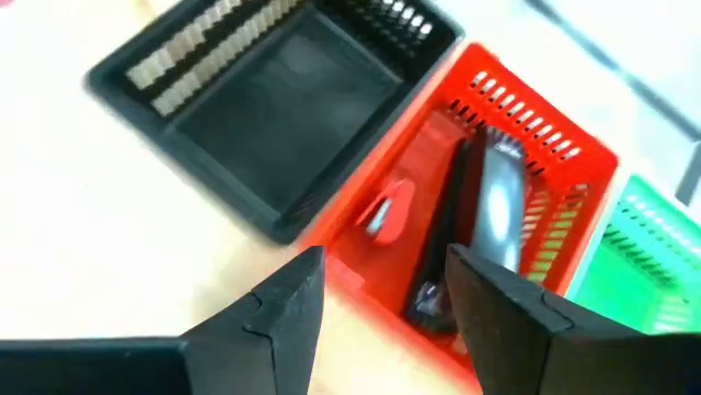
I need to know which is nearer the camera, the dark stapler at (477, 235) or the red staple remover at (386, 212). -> dark stapler
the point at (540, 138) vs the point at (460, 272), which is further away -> point at (540, 138)
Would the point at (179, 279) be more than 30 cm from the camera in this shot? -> Nope
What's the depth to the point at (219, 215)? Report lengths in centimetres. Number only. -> 19.8
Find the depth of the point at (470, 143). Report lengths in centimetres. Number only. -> 22.8
